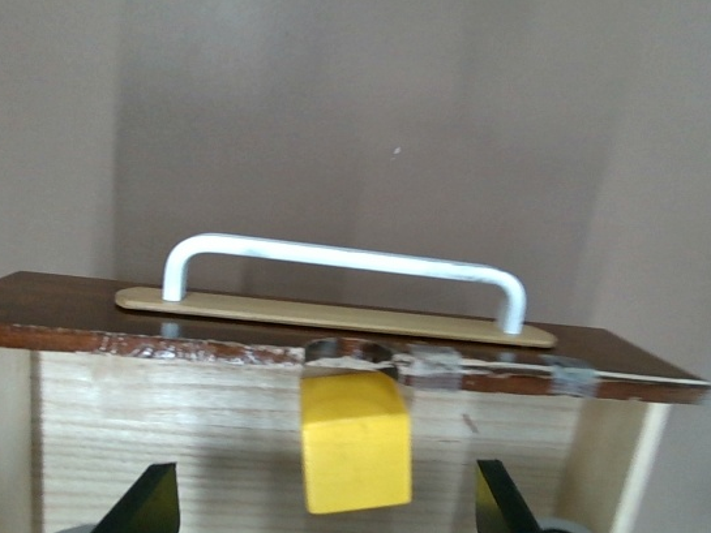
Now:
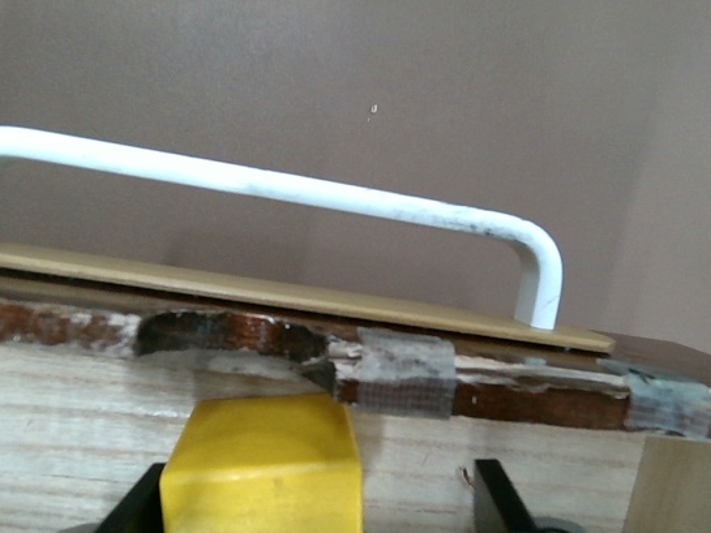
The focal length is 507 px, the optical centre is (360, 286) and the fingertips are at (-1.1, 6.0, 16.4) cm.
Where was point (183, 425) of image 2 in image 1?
[293, 393]
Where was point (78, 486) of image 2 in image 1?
[227, 432]
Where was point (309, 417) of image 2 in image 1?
[373, 388]
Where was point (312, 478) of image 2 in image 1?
[381, 423]
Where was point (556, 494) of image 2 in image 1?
[525, 429]
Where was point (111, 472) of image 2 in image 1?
[247, 422]
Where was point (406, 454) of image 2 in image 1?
[429, 406]
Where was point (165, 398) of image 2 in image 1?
[280, 377]
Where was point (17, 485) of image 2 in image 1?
[192, 431]
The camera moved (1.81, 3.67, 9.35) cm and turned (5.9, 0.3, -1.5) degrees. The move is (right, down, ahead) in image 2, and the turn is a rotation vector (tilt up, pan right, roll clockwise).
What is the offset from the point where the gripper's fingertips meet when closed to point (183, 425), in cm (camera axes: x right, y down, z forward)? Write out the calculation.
In image 1: (293, 393)
Lens distortion: small
With the camera's turn undone = (293, 393) rotated by (-5.9, -0.3, 1.5) degrees = (285, 447)
Parallax in x = 285 − 183 = 102 px
Pixels from centre = 285 − 360 = -75 px
Depth = (focal length × move right − pixels from centre × move ahead) / parallax = (507 × 1.81 − (-75) × 9.35) / 102 = (917.67 − (-701.25)) / 102 = 1618.92 / 102 = 15.9 cm
Right of the camera = (x − centre x) × depth / focal length = (183 − 360) × 15.9 / 507 = -5.6 cm
Down from the camera = (y − centre y) × depth / focal length = (425 − 286) × 15.9 / 507 = 4.4 cm
From the fingertips = (right, down, depth) − fingertips = (-5.6, 4.4, 15.9) − (-1.1, 6.0, 16.4) = (-4.5, -1.6, -0.5) cm
Between the fingers? maybe
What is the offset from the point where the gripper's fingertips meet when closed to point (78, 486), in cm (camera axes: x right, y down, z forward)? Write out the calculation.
In image 1: (227, 432)
Lens distortion: small
With the camera's turn undone = (227, 432) rotated by (-5.9, -0.3, 1.5) degrees = (215, 487)
Parallax in x = 215 − 78 = 137 px
Pixels from centre = 215 − 360 = -145 px
Depth = (focal length × move right − pixels from centre × move ahead) / parallax = (507 × 1.81 − (-145) × 9.35) / 137 = (917.67 − (-1355.75)) / 137 = 2273.42 / 137 = 16.6 cm
Right of the camera ≈ -9.4 cm
Down from the camera ≈ 6.7 cm
From the fingertips = (right, down, depth) − fingertips = (-9.4, 6.7, 16.6) − (-1.1, 6.0, 16.4) = (-8.3, 0.7, 0.2) cm
Between the fingers? no
